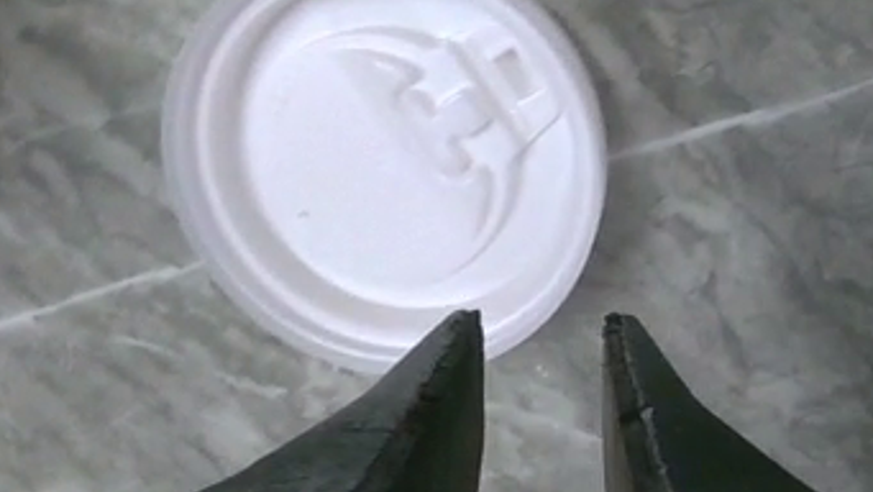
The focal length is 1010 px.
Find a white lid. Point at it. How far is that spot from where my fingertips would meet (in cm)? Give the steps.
Where the fingertips would meet: at (541, 332), depth ≈ 14.9 cm
White lid: at (385, 129), depth ≈ 21.6 cm
Forward = object depth − fingertip depth = 21.6 − 14.9 = 6.7 cm
Right of the fingertips ≈ -3.6 cm
Down from the fingertips ≈ -3.5 cm
Total distance = √(forward² + right² + down²) = √(6.7² + (-3.6)² + (-3.5)²) = 8.4 cm
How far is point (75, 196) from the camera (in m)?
0.244
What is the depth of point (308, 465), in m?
0.088
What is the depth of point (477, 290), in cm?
22.6
